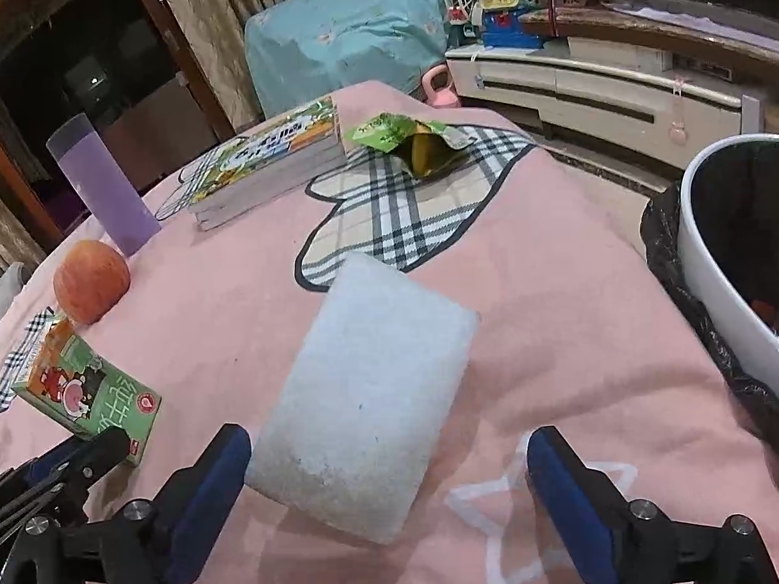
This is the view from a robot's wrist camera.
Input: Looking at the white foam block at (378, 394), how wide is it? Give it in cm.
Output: 4.9 centimetres
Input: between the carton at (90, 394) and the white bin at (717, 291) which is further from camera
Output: the carton
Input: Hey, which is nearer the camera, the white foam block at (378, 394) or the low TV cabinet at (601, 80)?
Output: the white foam block
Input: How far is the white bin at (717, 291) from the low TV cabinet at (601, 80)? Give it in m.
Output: 1.062 metres
